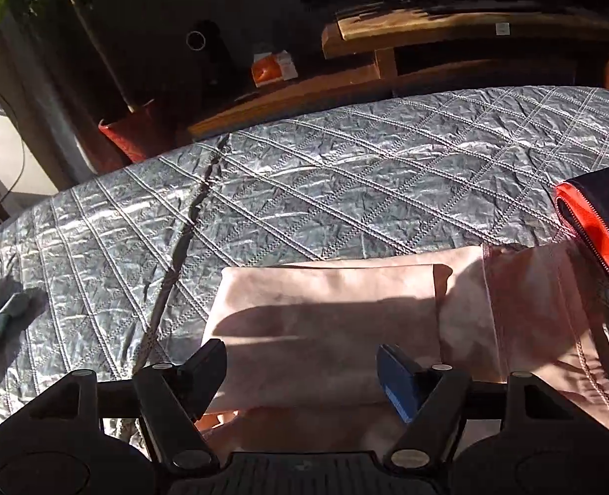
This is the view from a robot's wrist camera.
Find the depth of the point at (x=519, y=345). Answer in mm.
Roughly 204 mm from the viewpoint.
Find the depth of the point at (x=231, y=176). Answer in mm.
Roughly 440 mm from the viewpoint.
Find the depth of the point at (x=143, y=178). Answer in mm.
Roughly 506 mm from the viewpoint.
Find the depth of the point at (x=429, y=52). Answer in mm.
Roughly 806 mm from the viewpoint.
